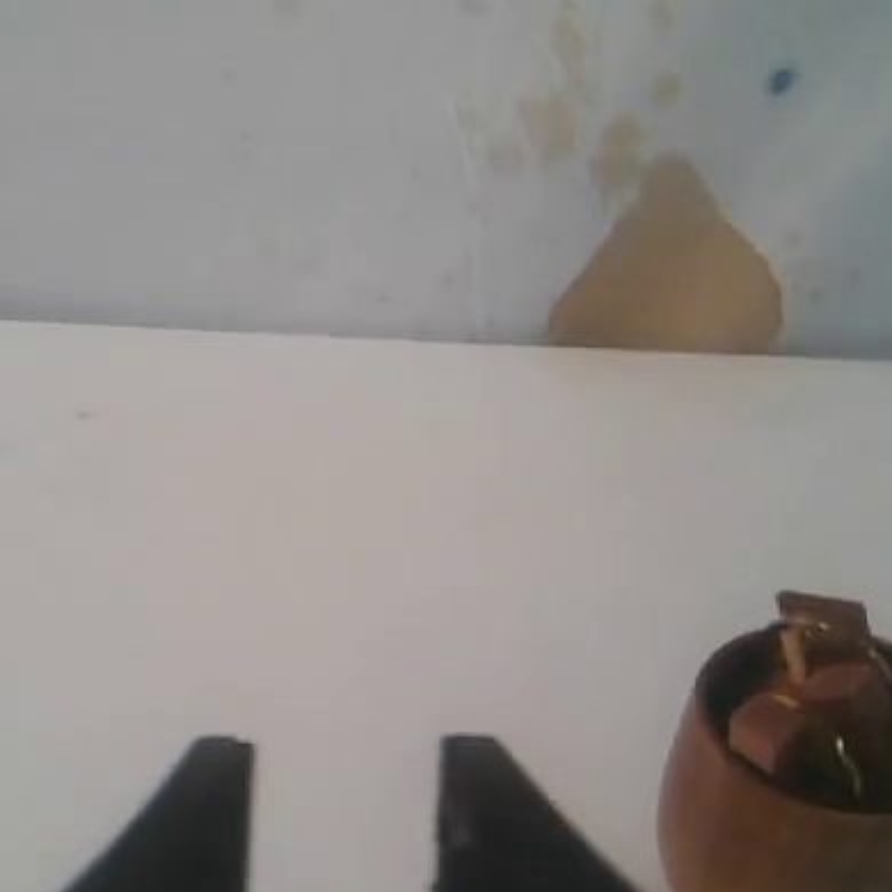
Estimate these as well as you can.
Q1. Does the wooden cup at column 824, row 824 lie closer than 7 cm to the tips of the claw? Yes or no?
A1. no

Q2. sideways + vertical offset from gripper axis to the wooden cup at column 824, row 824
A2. right 10.5 cm and down 7.9 cm

